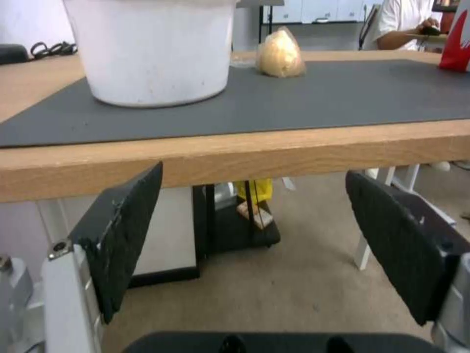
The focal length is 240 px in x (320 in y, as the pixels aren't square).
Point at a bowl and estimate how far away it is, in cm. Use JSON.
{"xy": [152, 49], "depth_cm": 25.8}
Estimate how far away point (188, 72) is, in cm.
28.9
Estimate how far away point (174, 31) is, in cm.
25.7
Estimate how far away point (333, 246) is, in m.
1.292
